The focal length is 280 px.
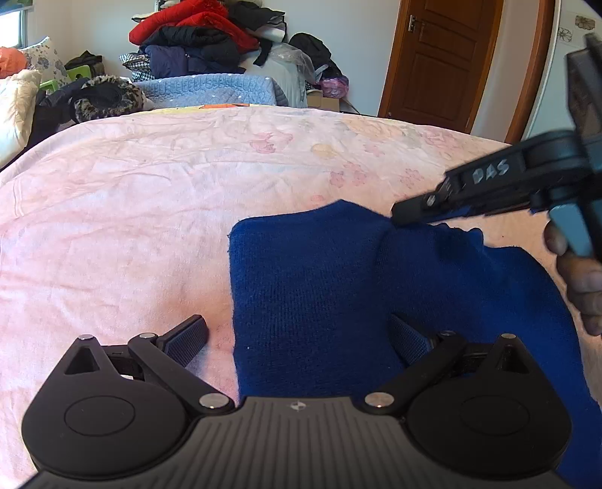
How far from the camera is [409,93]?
168.3 cm

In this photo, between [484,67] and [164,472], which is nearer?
[164,472]

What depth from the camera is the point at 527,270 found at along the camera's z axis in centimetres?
16.4

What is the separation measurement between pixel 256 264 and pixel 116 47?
2.552 meters

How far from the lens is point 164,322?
140 mm

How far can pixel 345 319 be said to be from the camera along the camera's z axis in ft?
0.453

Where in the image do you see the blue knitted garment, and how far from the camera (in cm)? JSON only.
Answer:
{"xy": [320, 285], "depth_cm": 15.0}

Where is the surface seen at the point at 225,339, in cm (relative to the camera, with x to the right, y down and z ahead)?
(-3.7, 4.6, 13.7)

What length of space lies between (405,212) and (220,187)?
0.493 feet

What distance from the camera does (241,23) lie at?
3.696 feet

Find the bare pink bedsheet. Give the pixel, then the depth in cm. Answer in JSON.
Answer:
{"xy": [131, 225], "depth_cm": 18.8}

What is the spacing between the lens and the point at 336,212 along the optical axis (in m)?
0.195

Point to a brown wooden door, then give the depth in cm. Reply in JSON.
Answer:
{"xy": [444, 60], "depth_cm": 147.7}

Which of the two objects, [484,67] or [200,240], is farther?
[484,67]

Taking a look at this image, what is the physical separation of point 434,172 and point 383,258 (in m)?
0.211

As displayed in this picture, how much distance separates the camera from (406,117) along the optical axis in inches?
71.54

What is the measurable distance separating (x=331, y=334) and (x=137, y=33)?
1.870 metres

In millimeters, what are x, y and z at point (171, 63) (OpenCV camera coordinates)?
(-621, -917, 1061)

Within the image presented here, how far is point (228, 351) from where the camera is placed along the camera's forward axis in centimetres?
13.2

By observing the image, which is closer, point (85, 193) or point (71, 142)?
point (85, 193)
